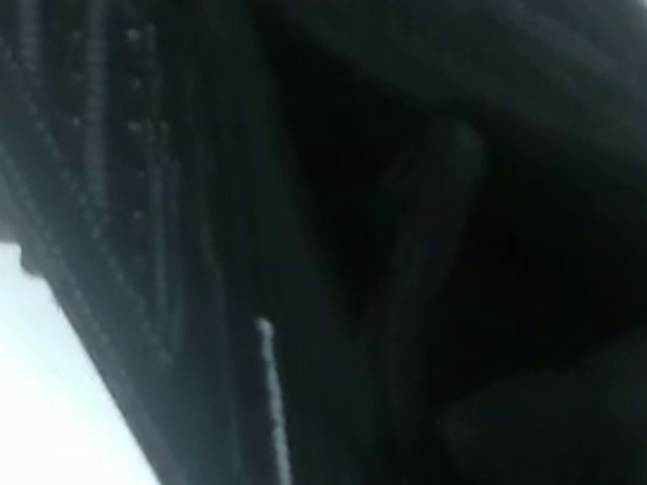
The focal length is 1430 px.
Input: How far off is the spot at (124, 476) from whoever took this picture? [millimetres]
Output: The camera is 410 millimetres from the spot at (124, 476).
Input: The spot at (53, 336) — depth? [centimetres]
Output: Depth: 42.4 centimetres.
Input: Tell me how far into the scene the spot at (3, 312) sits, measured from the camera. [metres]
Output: The depth is 0.425 metres.
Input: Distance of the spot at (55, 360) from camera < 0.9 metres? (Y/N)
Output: Y
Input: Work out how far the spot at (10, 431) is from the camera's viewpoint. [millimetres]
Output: 413 millimetres.
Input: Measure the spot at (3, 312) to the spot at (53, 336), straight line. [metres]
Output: roughly 0.017 metres
